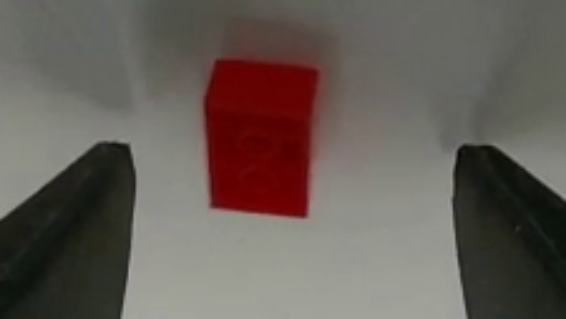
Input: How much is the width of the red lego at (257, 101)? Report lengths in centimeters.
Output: 1.5
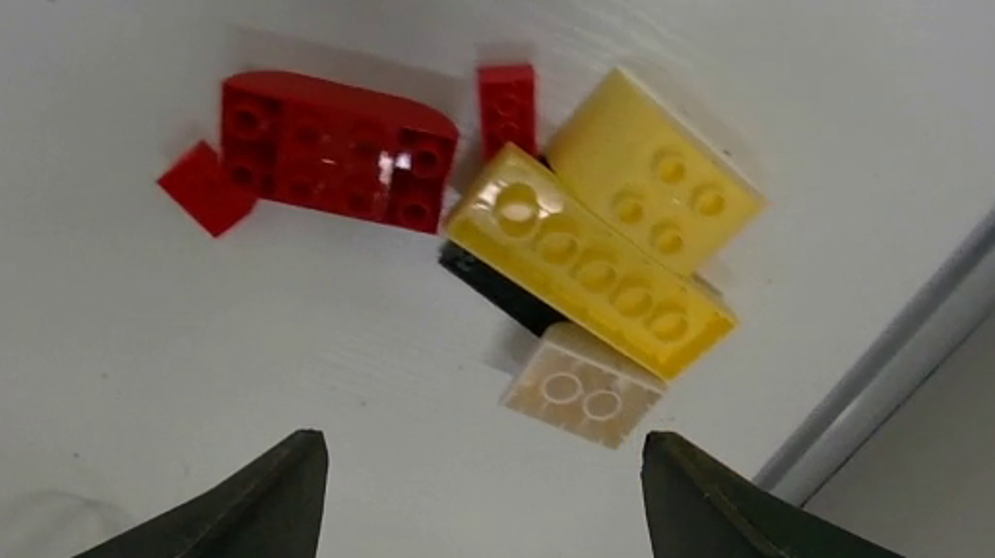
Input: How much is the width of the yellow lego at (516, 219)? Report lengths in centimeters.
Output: 3.0
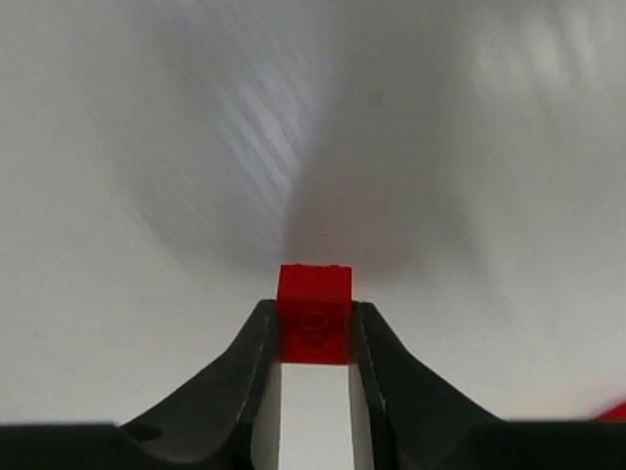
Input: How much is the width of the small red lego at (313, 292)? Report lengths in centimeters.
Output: 1.5
